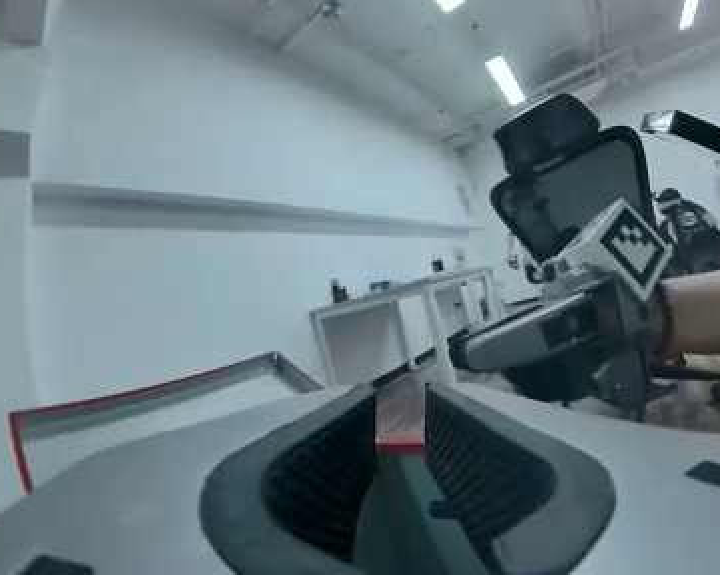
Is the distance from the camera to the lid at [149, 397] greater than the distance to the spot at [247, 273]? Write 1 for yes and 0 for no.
0
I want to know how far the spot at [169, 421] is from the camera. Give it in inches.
roughly 12.1 in
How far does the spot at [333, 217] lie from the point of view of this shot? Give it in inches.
roughly 98.0 in
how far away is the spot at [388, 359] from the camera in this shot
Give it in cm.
roughly 264.0 cm
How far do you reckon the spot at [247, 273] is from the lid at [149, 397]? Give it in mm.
roughly 1666 mm
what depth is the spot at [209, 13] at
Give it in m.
roughly 1.706 m
